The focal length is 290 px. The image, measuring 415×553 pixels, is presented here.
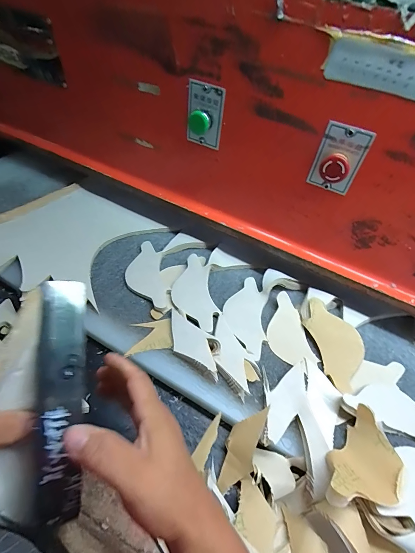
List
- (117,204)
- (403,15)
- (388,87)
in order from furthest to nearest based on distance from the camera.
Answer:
1. (117,204)
2. (388,87)
3. (403,15)

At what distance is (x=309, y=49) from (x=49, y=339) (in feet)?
1.347

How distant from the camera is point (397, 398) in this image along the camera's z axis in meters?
0.452

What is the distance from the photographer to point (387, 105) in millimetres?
332

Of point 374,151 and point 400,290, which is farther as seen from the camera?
point 400,290

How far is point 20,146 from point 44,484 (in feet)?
2.490

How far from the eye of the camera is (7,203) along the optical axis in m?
0.653

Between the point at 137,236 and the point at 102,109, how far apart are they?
290mm

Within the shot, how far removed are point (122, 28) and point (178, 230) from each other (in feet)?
1.237

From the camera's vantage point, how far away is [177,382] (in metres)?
0.448

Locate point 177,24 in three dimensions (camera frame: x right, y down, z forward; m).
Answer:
(-0.037, -0.312, 0.353)

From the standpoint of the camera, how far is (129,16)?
1.601 ft

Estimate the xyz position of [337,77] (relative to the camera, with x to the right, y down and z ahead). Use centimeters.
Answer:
(15.2, -23.4, 33.4)

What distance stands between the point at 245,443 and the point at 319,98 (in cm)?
46.3

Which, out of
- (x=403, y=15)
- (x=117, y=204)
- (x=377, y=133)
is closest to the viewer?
(x=403, y=15)

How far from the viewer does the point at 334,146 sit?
0.388 metres

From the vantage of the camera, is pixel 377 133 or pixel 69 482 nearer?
pixel 69 482

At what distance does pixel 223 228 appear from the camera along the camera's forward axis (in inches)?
22.02

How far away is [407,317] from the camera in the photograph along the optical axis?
54.5cm

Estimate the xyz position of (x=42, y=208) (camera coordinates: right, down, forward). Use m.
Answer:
(-0.355, -0.147, 0.617)

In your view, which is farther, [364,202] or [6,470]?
[364,202]

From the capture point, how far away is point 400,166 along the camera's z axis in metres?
0.369

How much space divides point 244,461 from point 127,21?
732 millimetres
